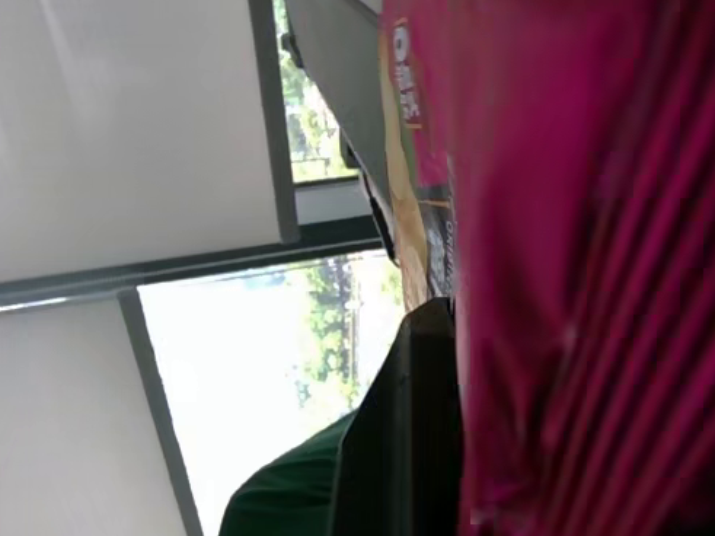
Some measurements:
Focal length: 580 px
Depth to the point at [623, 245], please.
Approximately 0.065 m
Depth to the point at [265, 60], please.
Approximately 0.704 m
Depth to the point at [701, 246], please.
Approximately 0.061 m
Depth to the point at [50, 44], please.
Approximately 0.636 m
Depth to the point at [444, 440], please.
Approximately 0.067 m
